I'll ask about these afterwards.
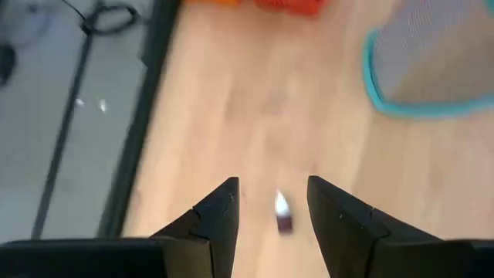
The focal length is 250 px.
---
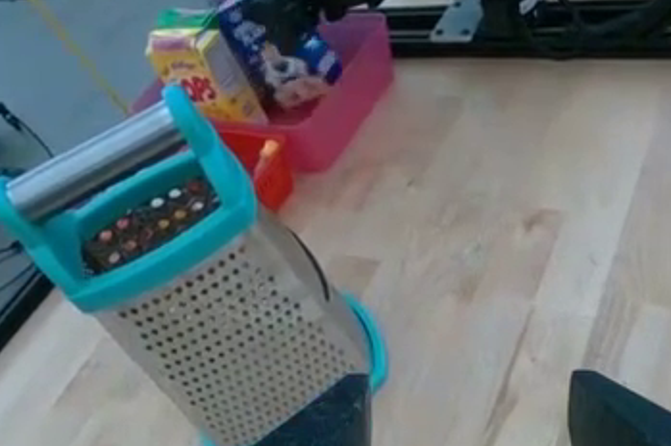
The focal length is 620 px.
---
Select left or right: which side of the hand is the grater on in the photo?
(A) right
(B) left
(B)
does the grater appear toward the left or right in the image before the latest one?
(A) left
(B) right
(B)
